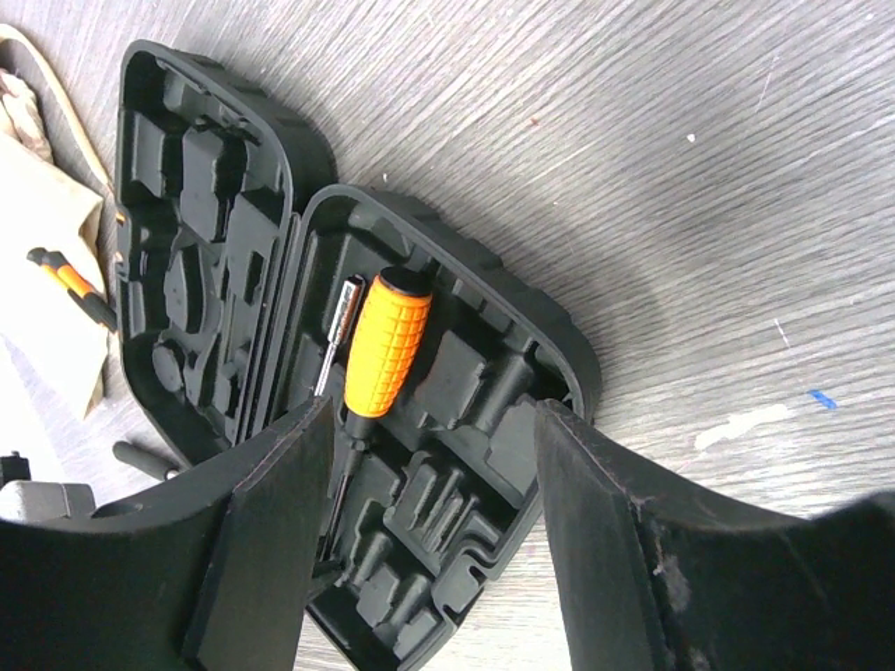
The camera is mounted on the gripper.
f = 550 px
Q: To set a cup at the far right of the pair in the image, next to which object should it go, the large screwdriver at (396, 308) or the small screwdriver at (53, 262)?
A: the large screwdriver
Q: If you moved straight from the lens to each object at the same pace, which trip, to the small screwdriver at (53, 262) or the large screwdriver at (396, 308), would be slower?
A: the small screwdriver
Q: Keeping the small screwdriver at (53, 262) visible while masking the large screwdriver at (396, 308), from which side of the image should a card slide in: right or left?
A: right
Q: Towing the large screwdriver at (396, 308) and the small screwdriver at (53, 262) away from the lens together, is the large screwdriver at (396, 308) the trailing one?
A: yes
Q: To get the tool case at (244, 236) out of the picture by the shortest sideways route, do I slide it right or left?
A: left
